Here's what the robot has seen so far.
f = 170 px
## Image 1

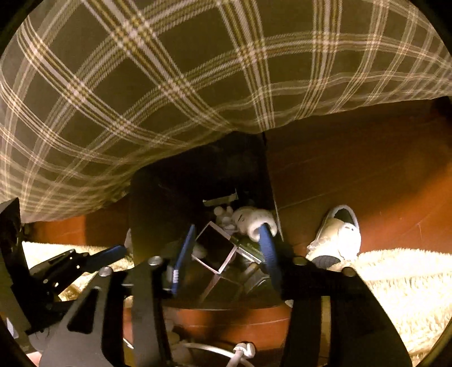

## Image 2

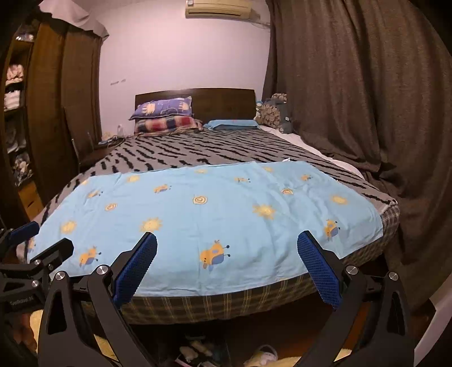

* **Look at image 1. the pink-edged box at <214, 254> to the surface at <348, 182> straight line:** 31.8 cm.
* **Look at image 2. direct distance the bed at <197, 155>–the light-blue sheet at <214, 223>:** 59.1 cm.
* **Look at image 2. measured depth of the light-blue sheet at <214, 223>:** 39.9 cm.
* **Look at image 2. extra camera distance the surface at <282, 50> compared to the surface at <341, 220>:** 107.1 cm.
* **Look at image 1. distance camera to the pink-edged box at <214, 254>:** 31.9 cm.
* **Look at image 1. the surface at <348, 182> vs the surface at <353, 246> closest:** The surface at <353, 246>.
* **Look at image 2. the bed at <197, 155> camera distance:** 92.0 cm.
